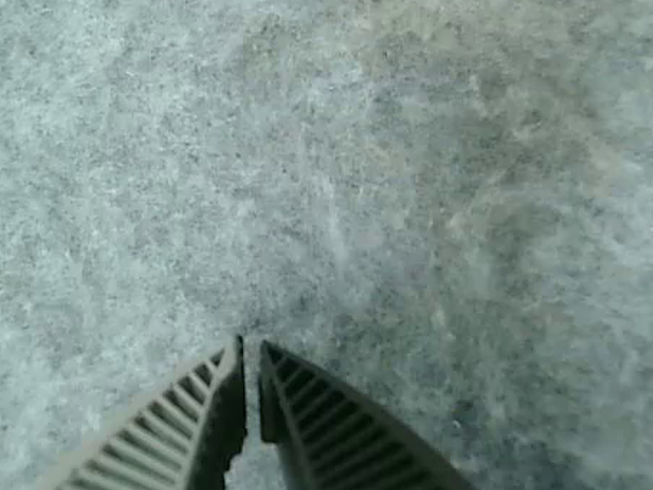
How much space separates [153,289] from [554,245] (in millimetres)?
96

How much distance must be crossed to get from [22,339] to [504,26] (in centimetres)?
14.4

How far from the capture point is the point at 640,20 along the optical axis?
0.528 feet

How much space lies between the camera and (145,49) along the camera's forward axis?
17.5cm

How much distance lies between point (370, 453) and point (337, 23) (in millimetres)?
118

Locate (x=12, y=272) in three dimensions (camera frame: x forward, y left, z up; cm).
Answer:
(16.5, 8.1, -0.7)

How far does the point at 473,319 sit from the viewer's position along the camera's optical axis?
5.84 inches

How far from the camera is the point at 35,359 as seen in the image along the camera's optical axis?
159 millimetres

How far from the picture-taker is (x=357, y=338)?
151 millimetres

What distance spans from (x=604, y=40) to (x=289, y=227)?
0.293 ft

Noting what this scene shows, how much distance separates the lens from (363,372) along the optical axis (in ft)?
0.489

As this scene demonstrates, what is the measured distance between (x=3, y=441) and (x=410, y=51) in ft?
0.458

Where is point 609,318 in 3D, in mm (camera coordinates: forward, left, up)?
(145, -62, -16)

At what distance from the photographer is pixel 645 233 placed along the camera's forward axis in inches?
5.88

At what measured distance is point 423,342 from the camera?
149 mm

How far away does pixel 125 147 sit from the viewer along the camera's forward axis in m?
0.169

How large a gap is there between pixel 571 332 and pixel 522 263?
1.8cm

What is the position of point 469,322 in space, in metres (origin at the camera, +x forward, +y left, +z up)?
(0.148, -0.033, -0.018)
